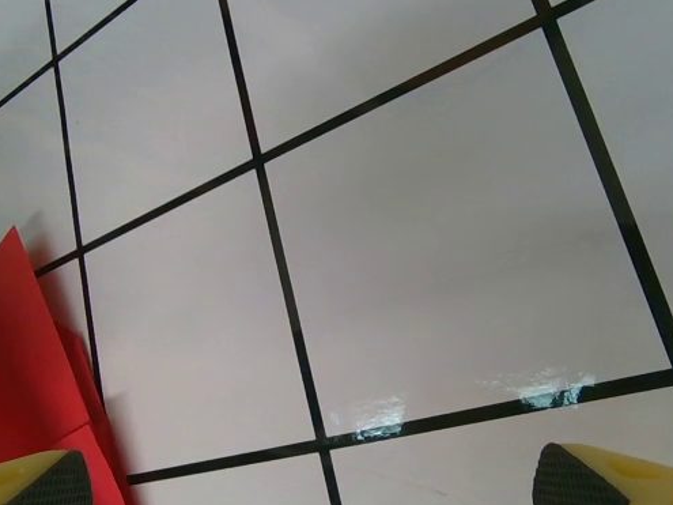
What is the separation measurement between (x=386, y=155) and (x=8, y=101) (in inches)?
8.65

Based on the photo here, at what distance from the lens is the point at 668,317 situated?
5.24 inches

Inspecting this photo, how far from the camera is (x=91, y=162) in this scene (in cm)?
23.6

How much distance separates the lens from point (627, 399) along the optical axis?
0.441ft

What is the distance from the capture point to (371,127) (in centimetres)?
17.6

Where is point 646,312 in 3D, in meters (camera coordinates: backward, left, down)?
(-0.135, -0.076, 0.015)

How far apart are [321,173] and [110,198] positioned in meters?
0.103

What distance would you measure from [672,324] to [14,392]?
250mm

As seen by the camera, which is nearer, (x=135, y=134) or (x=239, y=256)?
(x=239, y=256)

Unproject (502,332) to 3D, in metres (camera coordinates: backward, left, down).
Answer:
(-0.149, -0.045, 0.022)

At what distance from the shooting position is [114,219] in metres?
0.224

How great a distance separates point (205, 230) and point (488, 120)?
0.106m

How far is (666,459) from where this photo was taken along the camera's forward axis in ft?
0.423

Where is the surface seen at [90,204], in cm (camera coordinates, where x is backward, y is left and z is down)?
(-23.2, 10.9, -2.1)

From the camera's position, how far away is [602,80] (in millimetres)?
147

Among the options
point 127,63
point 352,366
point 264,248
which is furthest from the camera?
point 127,63

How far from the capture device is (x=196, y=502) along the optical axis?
0.614 ft

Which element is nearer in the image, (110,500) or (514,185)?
(514,185)

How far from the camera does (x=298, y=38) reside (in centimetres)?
19.3

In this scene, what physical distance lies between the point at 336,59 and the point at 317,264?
0.229 ft

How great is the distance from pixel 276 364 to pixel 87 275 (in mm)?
105

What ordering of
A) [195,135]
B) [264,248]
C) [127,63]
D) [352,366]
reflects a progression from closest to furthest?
[352,366] → [264,248] → [195,135] → [127,63]

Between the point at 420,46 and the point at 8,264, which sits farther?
the point at 8,264
